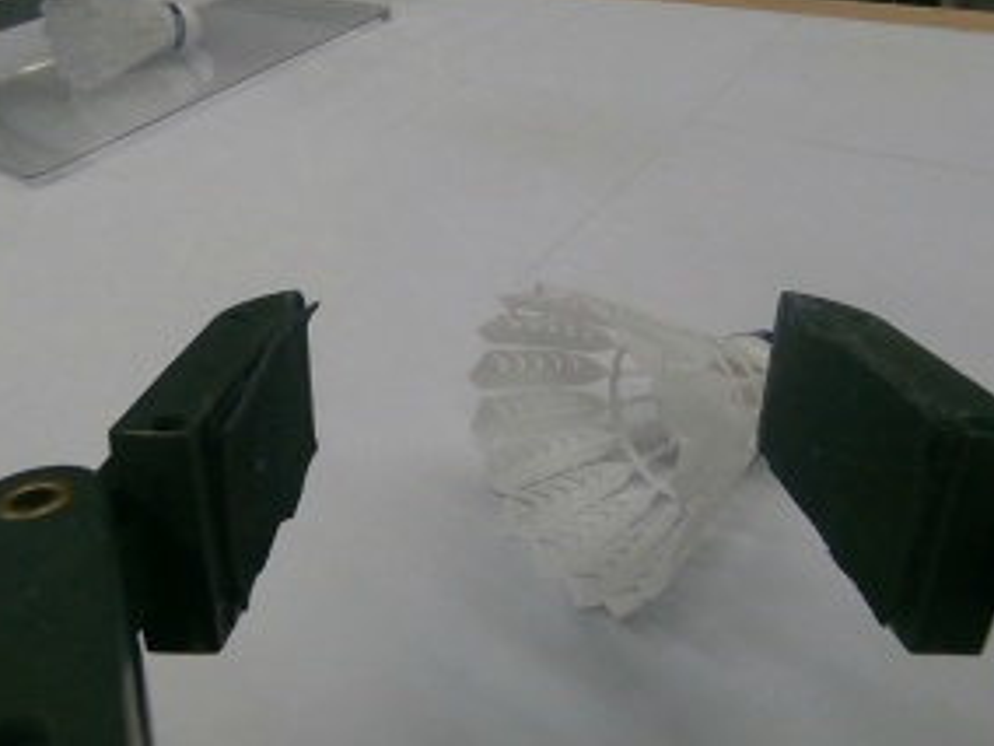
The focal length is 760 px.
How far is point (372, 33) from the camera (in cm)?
45.3
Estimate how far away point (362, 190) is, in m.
0.302
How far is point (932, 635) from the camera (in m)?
0.075
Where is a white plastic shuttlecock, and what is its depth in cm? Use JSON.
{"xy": [617, 418], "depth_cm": 18.3}
